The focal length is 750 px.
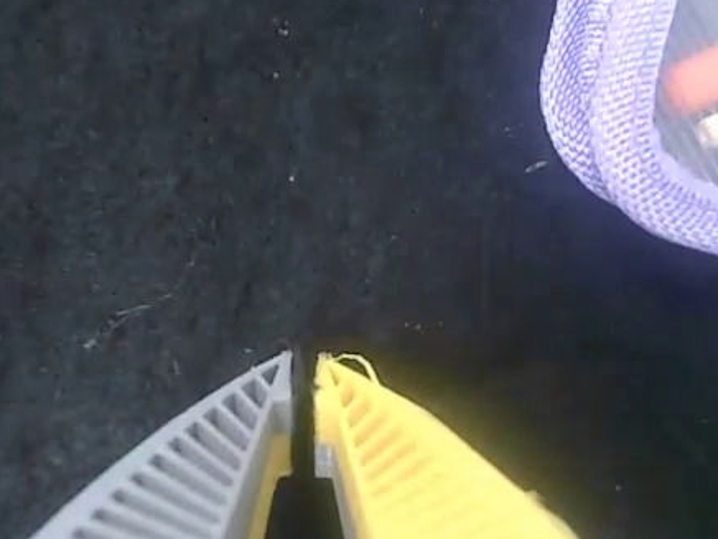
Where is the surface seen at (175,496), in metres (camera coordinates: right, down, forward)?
(-0.023, 0.029, 0.097)

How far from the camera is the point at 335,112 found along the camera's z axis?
0.141 meters

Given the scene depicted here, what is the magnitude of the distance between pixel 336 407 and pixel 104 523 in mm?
38

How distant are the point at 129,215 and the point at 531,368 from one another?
80 mm

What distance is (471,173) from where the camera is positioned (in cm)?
14.0

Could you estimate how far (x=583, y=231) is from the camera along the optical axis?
0.461ft

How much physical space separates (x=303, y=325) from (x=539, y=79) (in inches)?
2.54

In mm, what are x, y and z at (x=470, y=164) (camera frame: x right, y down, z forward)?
(21, -20, 140)

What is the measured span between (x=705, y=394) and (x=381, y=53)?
8.8cm

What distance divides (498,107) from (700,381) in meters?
0.064

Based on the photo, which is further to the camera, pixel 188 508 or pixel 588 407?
pixel 588 407

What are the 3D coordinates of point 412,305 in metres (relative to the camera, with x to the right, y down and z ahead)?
(0.010, 0.007, 0.140)

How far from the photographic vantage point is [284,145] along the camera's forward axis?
0.141 metres

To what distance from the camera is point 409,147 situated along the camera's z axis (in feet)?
0.461

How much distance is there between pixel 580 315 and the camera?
0.459ft

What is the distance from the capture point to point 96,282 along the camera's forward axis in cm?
14.0

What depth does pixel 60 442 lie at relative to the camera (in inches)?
5.47

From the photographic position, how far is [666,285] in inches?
5.53

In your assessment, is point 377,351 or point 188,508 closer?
point 188,508

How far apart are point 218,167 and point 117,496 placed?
6.5 centimetres
